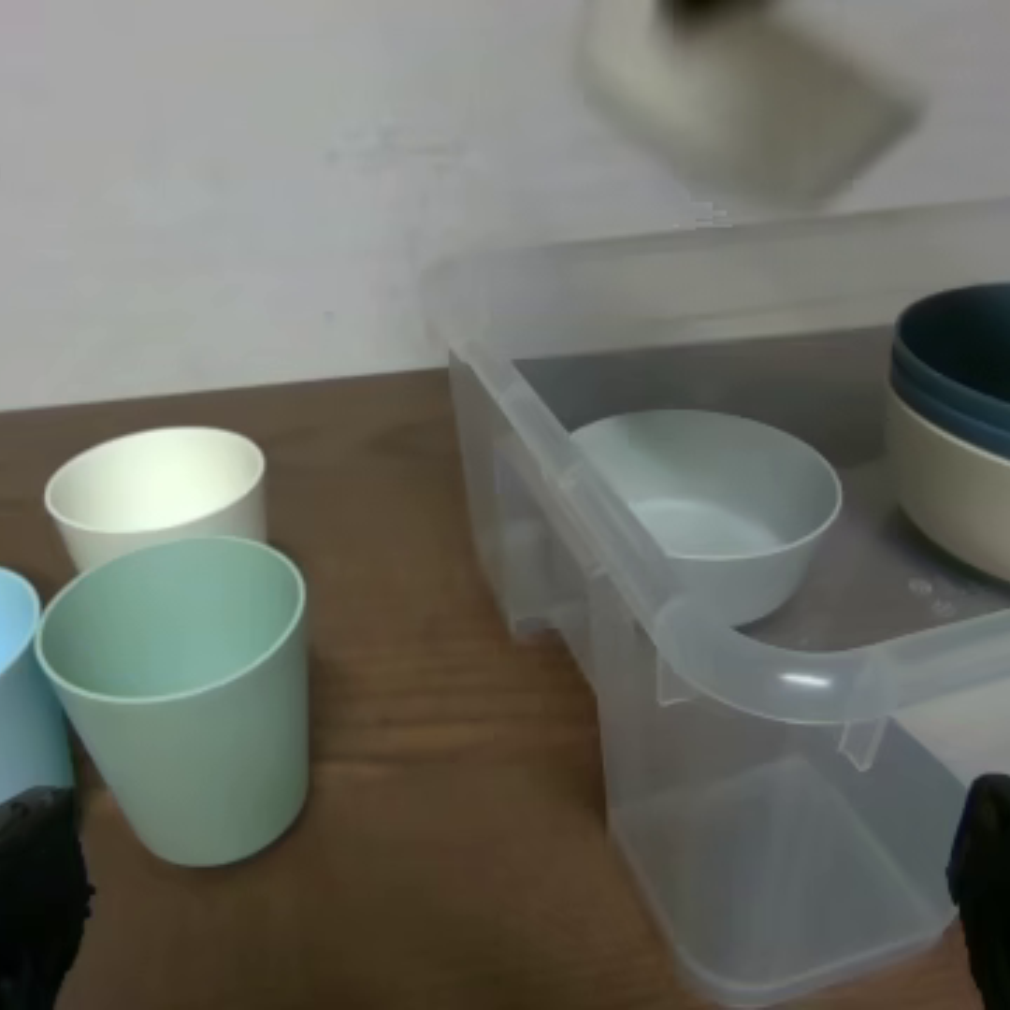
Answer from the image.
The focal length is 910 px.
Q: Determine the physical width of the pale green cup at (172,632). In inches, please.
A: 2.6
